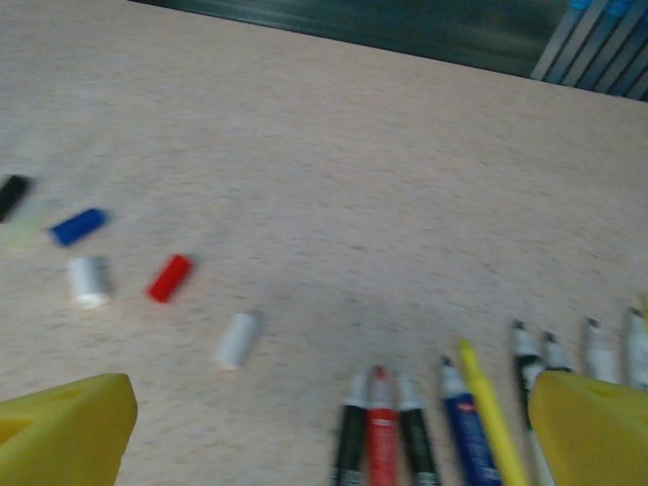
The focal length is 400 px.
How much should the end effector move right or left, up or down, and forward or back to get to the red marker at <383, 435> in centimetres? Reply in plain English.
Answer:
The red marker at <383, 435> is 2.9cm to the right, 11.2cm down and 7.7cm forward.
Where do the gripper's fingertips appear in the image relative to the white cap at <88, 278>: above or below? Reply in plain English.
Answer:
The gripper's fingertips appear below the white cap at <88, 278> in the image.
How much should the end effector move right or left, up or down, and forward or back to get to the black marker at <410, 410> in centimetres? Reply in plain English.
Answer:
The black marker at <410, 410> is 4.6cm to the right, 10.7cm down and 8.9cm forward.
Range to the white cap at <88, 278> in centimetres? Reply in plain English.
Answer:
Maybe 25.2cm.
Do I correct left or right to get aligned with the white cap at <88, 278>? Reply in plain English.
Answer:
Left for the white cap at <88, 278>.
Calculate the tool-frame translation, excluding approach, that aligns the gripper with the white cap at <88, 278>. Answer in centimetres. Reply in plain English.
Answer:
Aligning the claw with the white cap at <88, 278> in the gripper's own frame takes 15.4cm to the left and 5.8cm down.
